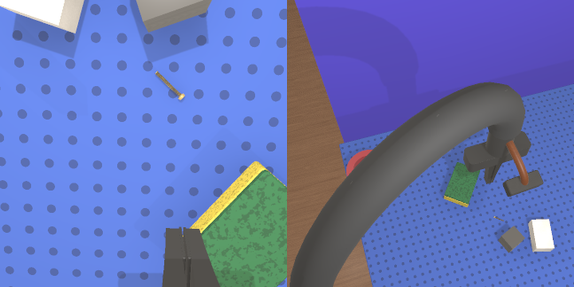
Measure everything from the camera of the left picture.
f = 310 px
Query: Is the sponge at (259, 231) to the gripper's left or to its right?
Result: Right.
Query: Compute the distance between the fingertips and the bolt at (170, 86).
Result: 10.0 cm.
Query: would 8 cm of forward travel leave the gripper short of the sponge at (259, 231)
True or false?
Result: False.
